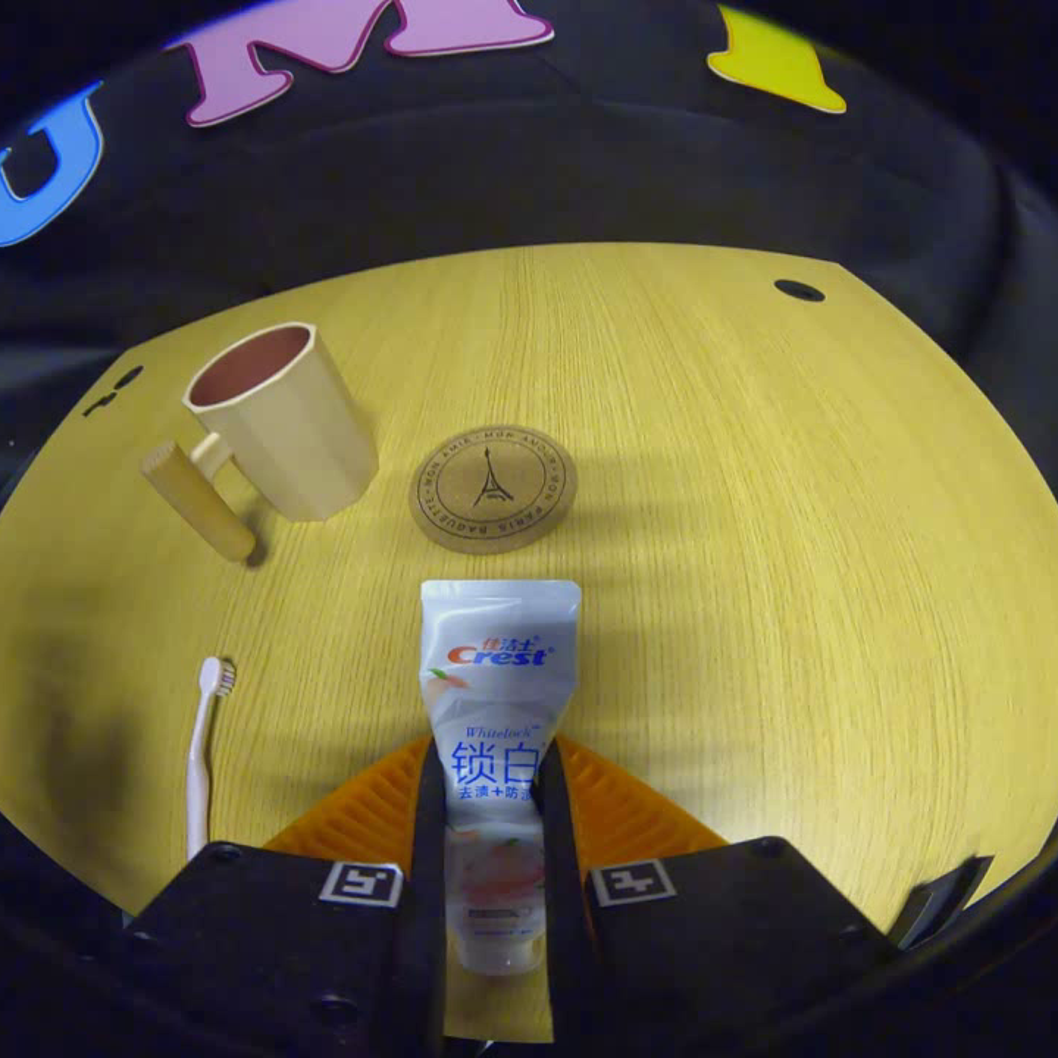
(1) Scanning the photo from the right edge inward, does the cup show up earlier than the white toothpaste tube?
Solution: No
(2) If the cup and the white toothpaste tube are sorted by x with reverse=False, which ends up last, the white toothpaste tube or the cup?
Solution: The white toothpaste tube
